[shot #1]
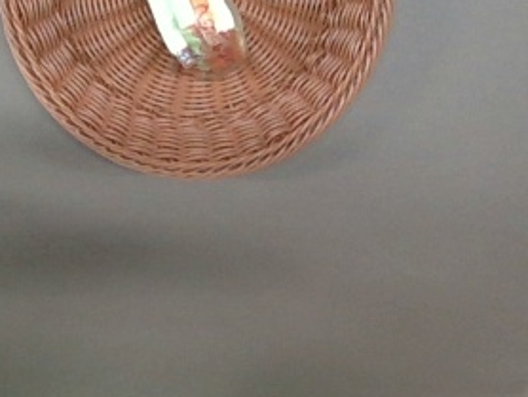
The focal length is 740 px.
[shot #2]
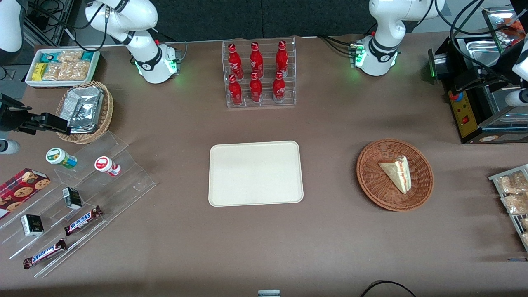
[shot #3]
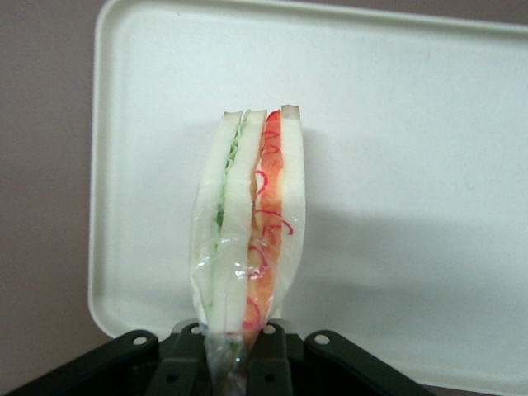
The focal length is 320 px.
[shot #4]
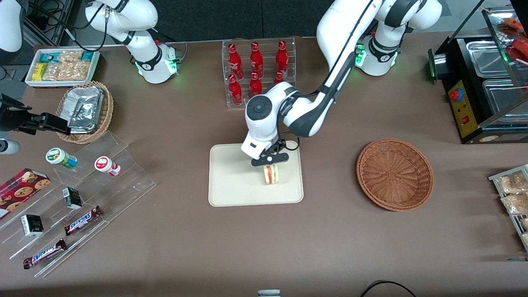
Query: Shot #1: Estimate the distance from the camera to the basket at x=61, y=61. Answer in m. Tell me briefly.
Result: It's 0.574 metres away.
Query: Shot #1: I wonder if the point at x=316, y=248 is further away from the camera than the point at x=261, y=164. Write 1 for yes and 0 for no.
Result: 1
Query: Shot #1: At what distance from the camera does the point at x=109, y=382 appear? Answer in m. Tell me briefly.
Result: Somewhere near 0.701 metres.
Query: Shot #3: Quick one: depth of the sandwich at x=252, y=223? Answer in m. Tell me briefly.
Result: It's roughly 0.145 metres from the lens.
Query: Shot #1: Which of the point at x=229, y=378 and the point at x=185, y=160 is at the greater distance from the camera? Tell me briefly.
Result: The point at x=229, y=378, I'd say.
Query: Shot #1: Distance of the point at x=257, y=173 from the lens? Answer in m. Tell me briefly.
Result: Its depth is about 0.649 metres.
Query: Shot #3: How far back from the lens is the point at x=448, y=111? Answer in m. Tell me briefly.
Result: 0.226 metres.
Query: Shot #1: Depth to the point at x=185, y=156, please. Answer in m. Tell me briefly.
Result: 0.591 metres or so.
